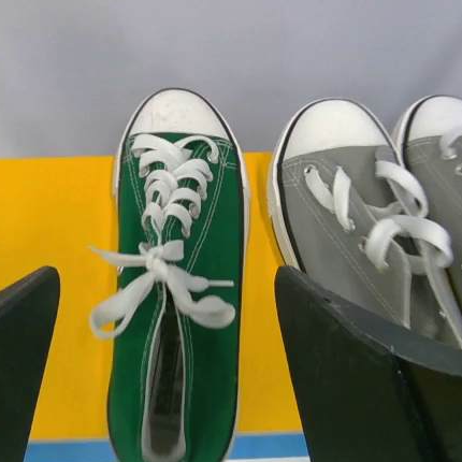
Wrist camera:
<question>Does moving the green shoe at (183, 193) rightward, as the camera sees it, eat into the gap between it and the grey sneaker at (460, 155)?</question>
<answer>Yes.</answer>
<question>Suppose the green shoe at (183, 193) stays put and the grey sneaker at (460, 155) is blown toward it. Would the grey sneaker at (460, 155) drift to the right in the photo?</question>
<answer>No.</answer>
